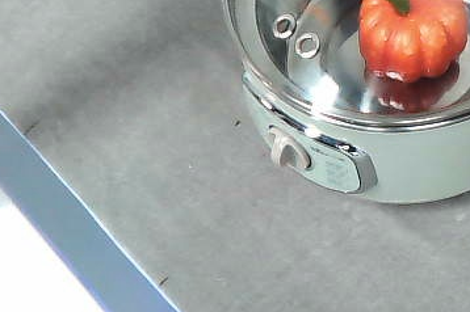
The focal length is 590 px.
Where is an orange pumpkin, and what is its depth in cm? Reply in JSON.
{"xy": [414, 25], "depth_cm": 41.3}
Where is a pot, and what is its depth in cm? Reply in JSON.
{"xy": [370, 138], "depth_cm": 36.9}
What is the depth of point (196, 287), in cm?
49.1
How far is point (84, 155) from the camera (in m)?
0.558
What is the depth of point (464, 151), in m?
0.384
